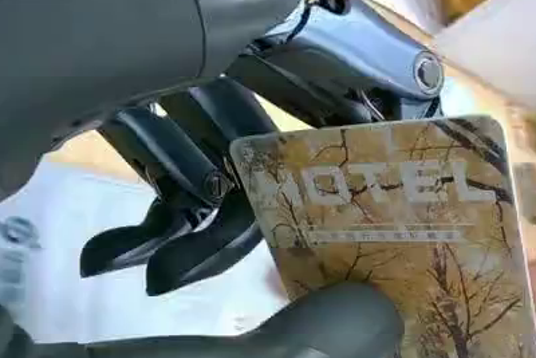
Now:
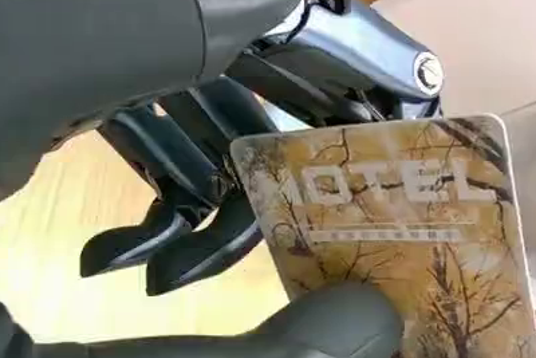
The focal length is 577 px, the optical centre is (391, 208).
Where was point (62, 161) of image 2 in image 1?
hidden
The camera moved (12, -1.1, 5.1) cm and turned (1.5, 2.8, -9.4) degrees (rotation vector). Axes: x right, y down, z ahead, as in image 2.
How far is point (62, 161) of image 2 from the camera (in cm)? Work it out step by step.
In image 1: hidden, so can't triangulate
Estimated depth ≈ 28.1 cm
